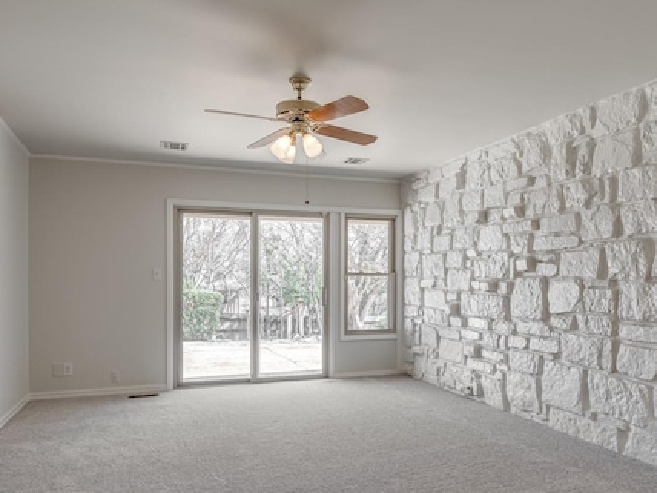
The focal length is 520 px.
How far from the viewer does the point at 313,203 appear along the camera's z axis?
624 cm

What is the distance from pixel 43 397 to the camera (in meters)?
5.07

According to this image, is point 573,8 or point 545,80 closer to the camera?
point 573,8

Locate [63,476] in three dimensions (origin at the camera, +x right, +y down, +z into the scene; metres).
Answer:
(-1.60, 1.39, 3.03)

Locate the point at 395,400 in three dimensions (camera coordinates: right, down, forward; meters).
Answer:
(0.66, 1.53, 4.99)

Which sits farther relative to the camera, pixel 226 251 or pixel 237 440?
pixel 226 251

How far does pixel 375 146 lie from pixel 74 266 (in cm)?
328

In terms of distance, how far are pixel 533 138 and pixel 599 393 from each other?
6.88 feet

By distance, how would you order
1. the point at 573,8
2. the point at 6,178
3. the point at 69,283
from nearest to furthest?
the point at 573,8 → the point at 6,178 → the point at 69,283

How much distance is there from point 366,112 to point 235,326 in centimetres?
304

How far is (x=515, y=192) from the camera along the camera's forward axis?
14.8 ft

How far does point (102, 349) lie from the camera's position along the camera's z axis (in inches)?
210

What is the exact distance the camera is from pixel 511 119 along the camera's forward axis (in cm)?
419

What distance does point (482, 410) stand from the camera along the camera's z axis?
4565mm

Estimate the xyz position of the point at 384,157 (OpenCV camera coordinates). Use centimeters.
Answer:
(59, -92, 549)

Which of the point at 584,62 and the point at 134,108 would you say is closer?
the point at 584,62

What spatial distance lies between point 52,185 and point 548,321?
4.87 meters

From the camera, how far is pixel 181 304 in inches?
226

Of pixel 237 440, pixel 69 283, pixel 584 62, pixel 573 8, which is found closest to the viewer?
pixel 573 8

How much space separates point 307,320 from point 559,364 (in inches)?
120

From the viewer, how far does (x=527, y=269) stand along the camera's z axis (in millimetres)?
4322

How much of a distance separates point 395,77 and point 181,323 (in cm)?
366

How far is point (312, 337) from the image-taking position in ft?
20.4
